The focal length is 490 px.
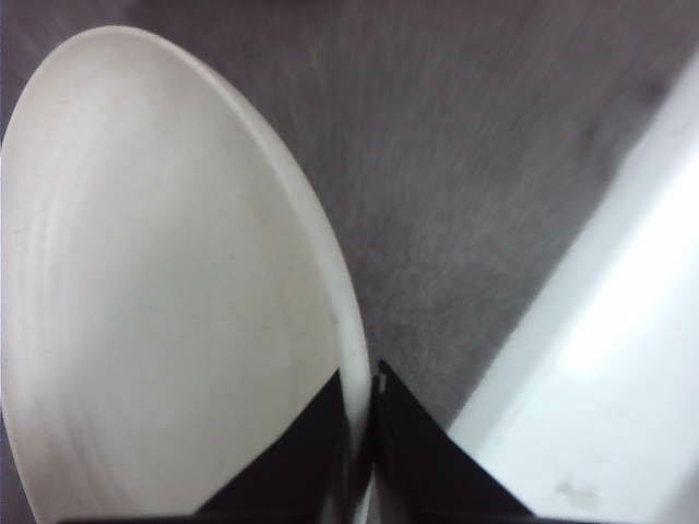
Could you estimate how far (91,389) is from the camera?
0.681ft

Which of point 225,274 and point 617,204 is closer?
point 225,274

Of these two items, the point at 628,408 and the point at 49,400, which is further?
the point at 49,400

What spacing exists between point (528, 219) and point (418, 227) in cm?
4.4

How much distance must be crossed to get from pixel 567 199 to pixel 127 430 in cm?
19.7

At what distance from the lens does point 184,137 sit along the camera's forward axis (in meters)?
0.151

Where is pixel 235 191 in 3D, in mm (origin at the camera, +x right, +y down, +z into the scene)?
(-36, -20, 140)

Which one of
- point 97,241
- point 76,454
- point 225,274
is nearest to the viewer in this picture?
point 225,274

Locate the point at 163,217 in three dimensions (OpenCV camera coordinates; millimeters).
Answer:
(-66, -14, 165)

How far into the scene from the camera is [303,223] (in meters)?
0.125

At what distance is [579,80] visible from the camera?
0.197m

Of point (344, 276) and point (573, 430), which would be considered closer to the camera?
point (344, 276)

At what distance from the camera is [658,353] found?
195mm

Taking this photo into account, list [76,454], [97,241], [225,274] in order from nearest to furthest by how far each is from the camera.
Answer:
1. [225,274]
2. [97,241]
3. [76,454]

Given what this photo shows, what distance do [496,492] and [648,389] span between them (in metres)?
0.155

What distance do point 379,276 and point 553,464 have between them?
105mm

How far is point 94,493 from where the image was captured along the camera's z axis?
211 mm

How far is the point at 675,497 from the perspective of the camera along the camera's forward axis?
0.196 metres

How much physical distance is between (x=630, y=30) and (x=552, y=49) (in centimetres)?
3.0

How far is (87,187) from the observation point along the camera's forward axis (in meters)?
0.191

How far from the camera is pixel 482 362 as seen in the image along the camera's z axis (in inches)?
8.17

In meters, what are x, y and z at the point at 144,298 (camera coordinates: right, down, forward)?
(-0.078, 0.013, 0.177)

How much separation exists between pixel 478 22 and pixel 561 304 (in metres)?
0.119
